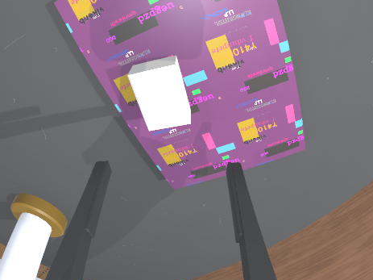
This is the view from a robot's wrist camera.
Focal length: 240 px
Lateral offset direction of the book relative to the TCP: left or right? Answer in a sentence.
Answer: To line up with the book, the gripper must shift right.
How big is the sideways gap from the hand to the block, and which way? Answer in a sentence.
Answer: The left/right displacement of the block relative to the tool tip is 0.006 m left.
